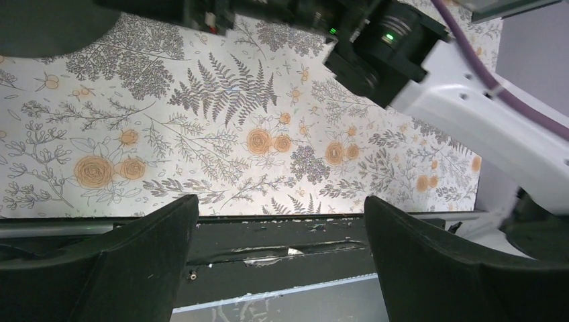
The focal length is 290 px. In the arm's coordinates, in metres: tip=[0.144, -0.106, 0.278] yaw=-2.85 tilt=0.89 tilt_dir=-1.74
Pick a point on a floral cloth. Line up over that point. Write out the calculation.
Floral cloth: at (174, 112)
Where the gripper would land: (187, 158)
Error right in the image ≈ -0.014 m
Error up in the image ≈ 0.062 m
Image right, in the arm's axes = (cos(yaw), sin(yaw)) = (cos(-2.85), sin(-2.85)) = (-0.958, -0.287)
Image up, in the arm's axes = (-sin(yaw), cos(yaw)) = (0.287, -0.958)
Move = error right * image right + error up * image up = -0.014 * (-0.958, -0.287) + 0.062 * (0.287, -0.958) = (0.031, -0.055) m
New position = tip + move = (0.144, -0.106) + (0.031, -0.055) = (0.175, -0.161) m
Length of the move = sqrt(0.031^2 + (-0.055)^2) = 0.063 m
Lined up before the move (within 0.02 m)? 0.063 >= 0.02, so no
